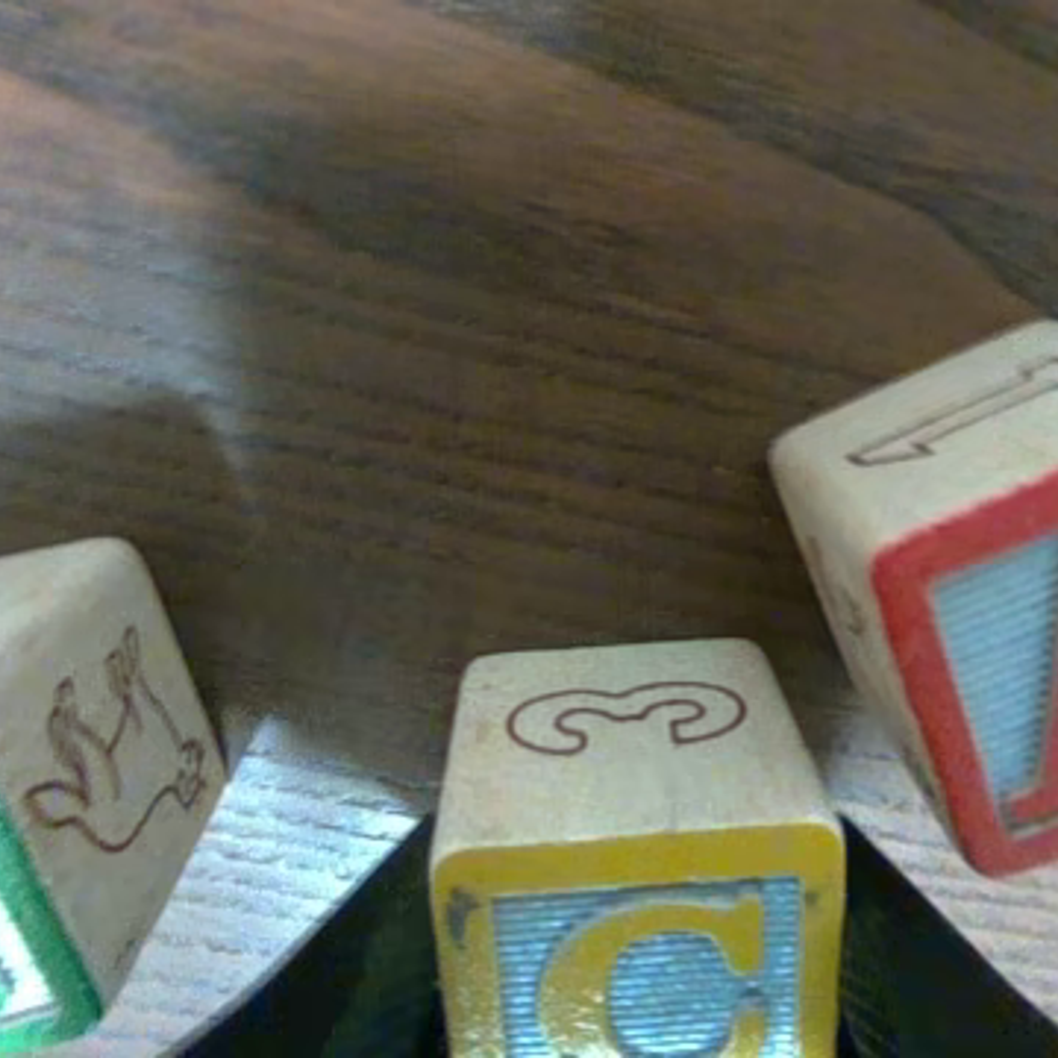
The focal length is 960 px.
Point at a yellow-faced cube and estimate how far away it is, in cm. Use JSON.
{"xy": [639, 850], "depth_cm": 6.8}
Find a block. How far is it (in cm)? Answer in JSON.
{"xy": [1050, 498], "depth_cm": 6.1}
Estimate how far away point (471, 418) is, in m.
0.087
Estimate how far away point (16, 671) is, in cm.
6.7
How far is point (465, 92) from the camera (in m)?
0.078
